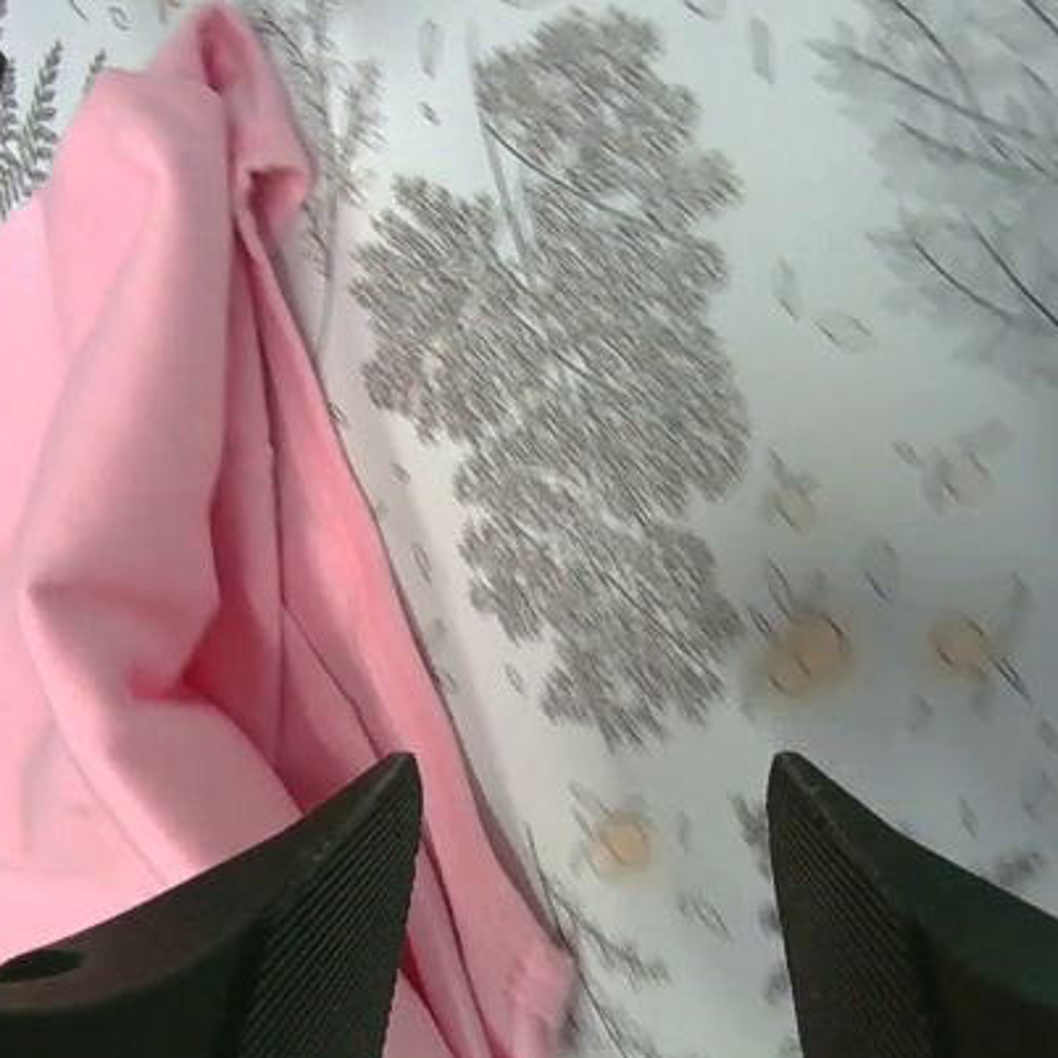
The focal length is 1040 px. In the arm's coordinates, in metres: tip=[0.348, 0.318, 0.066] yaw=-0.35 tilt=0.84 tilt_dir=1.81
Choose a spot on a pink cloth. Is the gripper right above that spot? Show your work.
Pink cloth: pixel (140, 643)
Where the gripper would land: (735, 701)
Offset right in the picture ≈ -0.098 m
Offset up in the picture ≈ 0.010 m
Picture right, in the arm's axes = (cos(yaw), sin(yaw)) = (cos(-0.35), sin(-0.35)) = (0.939, -0.343)
Picture up, in the arm's axes = (-sin(yaw), cos(yaw)) = (0.343, 0.939)
Move = offset right × picture right + offset up × picture up = -0.098 × (0.939, -0.343) + 0.010 × (0.343, 0.939) = (-0.089, 0.043) m
New position = tip + move = (0.348, 0.318) + (-0.089, 0.043) = (0.259, 0.361) m
Length of the move = √((-0.089)² + 0.043²) = 0.099 m
Lined up (within 0.02 m)? 0.099 ≥ 0.02, so no
